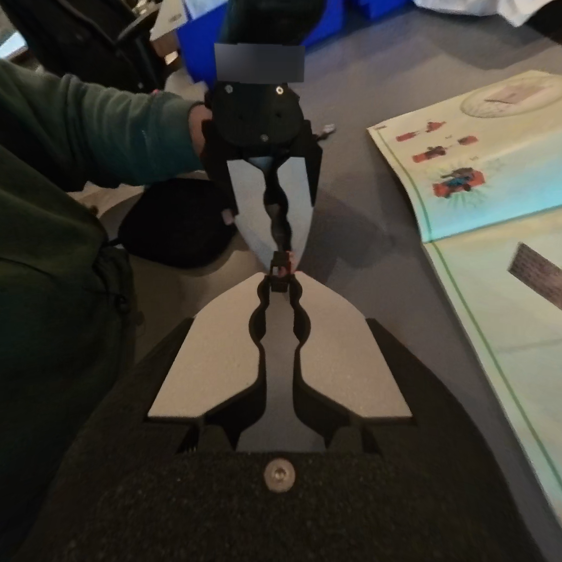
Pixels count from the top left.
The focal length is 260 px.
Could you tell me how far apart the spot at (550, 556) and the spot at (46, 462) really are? 13.1 inches
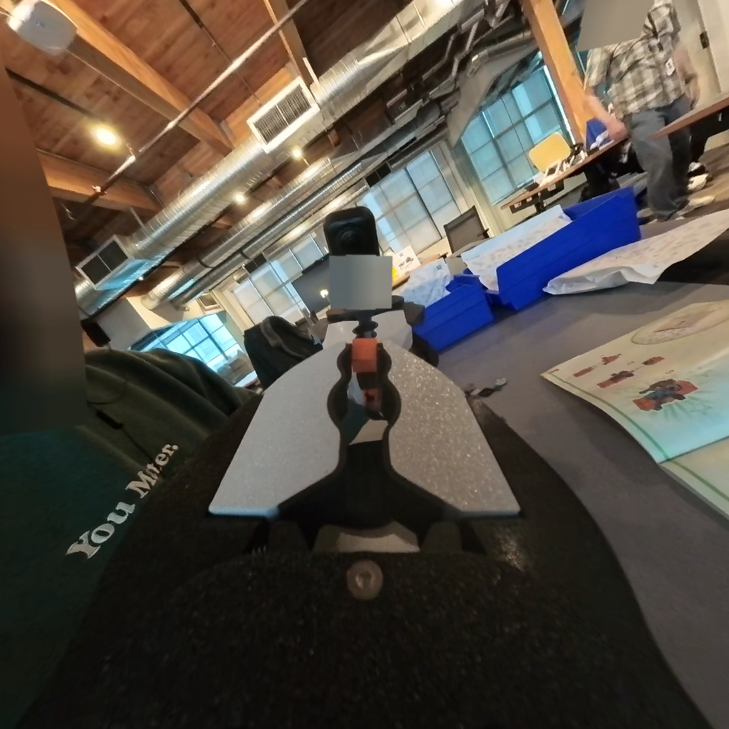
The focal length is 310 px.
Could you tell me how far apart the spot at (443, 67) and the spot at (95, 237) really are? 212.9 inches
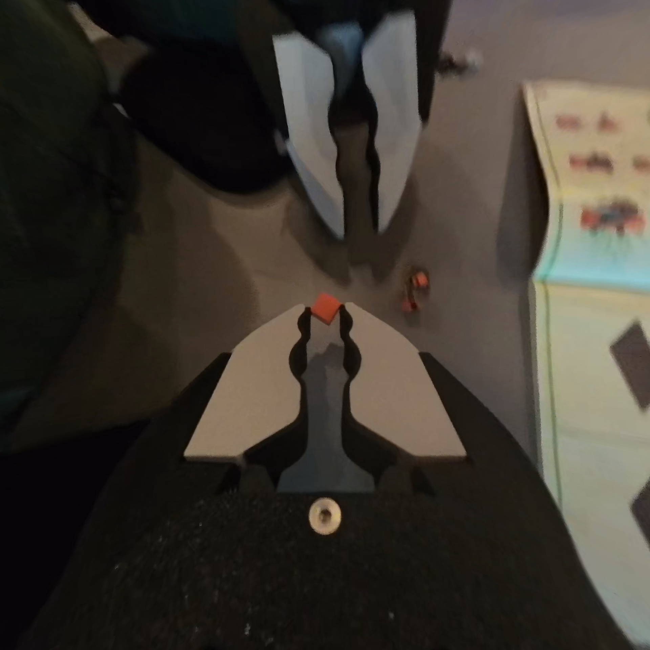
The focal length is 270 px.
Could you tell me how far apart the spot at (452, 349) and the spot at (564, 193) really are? 5.1 inches
